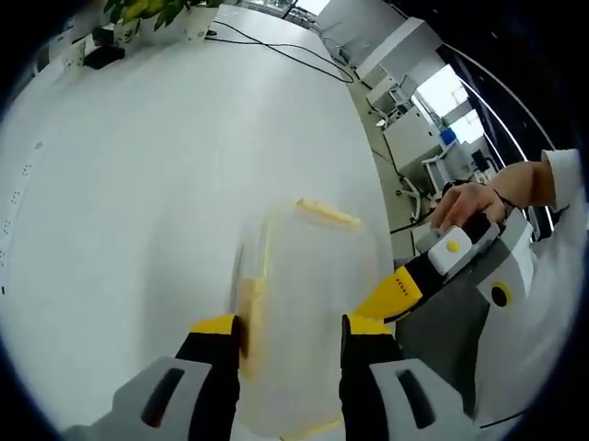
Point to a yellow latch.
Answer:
(248, 312)

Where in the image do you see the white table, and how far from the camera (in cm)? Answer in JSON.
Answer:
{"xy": [166, 165], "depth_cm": 16.9}

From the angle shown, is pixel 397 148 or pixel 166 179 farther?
pixel 397 148

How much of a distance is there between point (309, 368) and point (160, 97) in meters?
0.400

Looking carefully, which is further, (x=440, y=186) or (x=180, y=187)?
(x=440, y=186)

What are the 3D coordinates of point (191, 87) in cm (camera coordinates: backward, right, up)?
(-21.7, -15.6, 21.9)

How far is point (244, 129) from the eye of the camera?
23.5 centimetres

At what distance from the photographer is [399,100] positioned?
232.0cm

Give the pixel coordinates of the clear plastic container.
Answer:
(299, 303)

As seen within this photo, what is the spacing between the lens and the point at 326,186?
0.270 meters

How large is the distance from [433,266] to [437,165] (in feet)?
7.267

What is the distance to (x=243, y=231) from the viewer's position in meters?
0.190

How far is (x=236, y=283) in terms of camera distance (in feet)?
0.556

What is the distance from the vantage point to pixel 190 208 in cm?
17.0

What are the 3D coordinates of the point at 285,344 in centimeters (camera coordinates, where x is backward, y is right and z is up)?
(-16.9, -0.6, -11.8)

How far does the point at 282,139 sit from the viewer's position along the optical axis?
0.860 feet

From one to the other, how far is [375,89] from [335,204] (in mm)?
3711

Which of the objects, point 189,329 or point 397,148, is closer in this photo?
point 189,329

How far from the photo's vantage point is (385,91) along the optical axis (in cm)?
240.0

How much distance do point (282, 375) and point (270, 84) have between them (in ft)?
1.492
